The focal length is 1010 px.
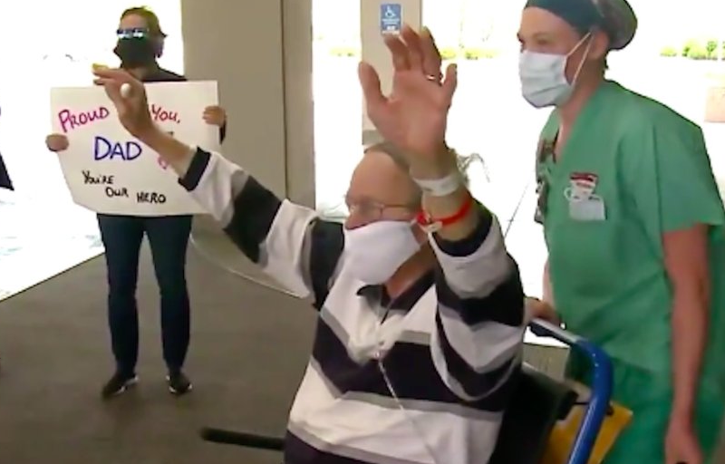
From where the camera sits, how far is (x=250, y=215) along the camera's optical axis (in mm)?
1912

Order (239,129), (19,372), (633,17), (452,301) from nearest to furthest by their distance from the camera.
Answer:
1. (452,301)
2. (633,17)
3. (19,372)
4. (239,129)

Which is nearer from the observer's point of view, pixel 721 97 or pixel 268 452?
pixel 268 452

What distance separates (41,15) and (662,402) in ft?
28.9

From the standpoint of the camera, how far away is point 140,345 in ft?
14.9

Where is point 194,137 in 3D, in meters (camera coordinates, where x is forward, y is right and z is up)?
(2.97, -0.49, 0.28)

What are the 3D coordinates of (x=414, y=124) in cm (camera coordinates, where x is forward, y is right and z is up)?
(121, 6, 13)

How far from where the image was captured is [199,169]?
189cm

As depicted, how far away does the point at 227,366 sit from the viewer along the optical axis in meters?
4.27

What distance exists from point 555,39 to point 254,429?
2269 mm

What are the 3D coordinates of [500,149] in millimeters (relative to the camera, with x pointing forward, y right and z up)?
(11242, 1548, 919)

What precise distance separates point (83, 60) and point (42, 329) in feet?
13.6

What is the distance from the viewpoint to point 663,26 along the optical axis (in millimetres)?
16495

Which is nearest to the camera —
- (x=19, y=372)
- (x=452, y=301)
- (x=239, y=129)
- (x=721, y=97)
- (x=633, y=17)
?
(x=452, y=301)

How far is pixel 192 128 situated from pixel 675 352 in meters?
1.78

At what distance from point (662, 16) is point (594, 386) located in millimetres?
15240

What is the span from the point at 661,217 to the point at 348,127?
1058 cm

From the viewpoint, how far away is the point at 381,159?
1.60 m

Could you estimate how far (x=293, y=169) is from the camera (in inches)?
276

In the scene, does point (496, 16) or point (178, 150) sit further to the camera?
point (496, 16)

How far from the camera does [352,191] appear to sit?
1.62 m

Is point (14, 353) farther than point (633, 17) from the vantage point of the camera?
Yes

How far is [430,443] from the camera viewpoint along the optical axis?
155cm
